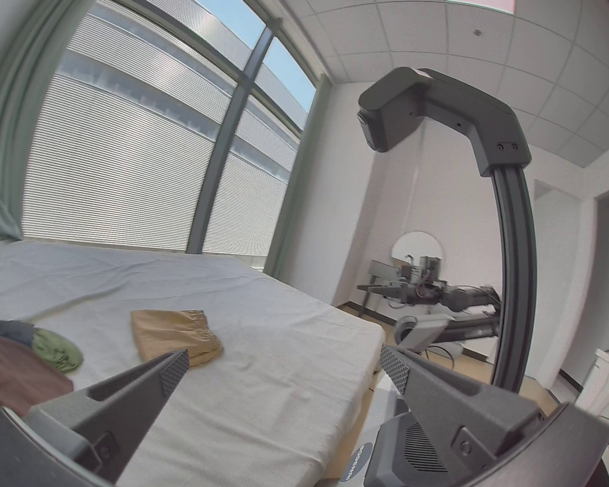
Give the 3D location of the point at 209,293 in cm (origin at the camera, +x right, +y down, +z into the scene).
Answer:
(-45.8, 24.6, 91.4)

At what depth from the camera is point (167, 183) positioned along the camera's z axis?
129.6 centimetres

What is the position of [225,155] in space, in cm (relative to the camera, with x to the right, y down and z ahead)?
(-65.0, -74.6, 155.5)

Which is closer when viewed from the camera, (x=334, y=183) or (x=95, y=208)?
(x=95, y=208)

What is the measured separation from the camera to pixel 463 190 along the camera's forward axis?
2331 mm

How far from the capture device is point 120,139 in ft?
2.934

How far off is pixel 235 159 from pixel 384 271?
2.029 meters

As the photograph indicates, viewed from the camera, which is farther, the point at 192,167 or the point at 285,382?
the point at 192,167

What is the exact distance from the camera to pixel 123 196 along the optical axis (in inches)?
39.92

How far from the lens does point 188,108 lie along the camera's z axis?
1242mm

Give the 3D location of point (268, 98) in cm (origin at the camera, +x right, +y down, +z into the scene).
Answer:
(-34.0, -150.9, 183.4)

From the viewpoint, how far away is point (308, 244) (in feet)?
7.773

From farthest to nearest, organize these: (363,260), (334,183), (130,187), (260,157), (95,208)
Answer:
(363,260)
(334,183)
(260,157)
(130,187)
(95,208)

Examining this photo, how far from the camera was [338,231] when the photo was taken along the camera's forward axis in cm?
226.0

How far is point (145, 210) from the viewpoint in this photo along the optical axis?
1.192 metres

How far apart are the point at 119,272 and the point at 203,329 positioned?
591 mm

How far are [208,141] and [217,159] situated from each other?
17.5 cm

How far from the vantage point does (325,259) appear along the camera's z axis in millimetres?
2291

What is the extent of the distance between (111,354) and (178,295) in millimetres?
454

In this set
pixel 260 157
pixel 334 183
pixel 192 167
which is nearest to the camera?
pixel 192 167

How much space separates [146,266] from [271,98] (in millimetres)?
2018

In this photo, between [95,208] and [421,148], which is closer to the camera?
[95,208]

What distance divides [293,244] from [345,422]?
2064 mm
